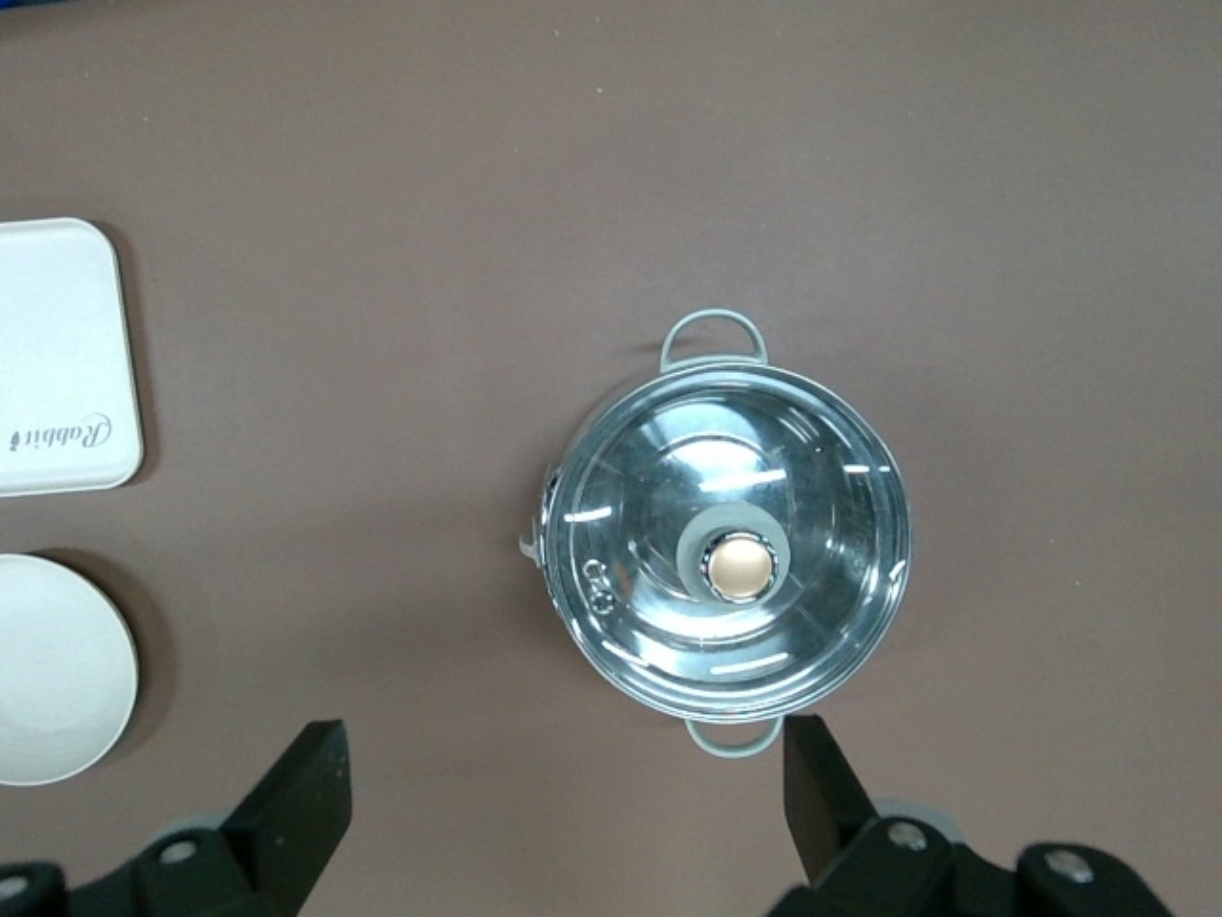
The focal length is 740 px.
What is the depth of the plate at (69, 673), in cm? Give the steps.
True size ~ 17.6 cm
Edges: (69, 570), (69, 776)
Size in the image = 776 - 570 = 206 px
Depth = focal length * true size / size in the image = 740 * 17.6 / 206 = 63.2 cm
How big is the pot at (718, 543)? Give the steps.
True size ~ 25.2 cm
Edges: (586, 420), (863, 658)
Size in the image = sqrt((863 - 586)**2 + (658 - 420)**2) = 365 px
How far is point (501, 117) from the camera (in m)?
0.591
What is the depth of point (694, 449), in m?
0.585
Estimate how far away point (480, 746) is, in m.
0.637
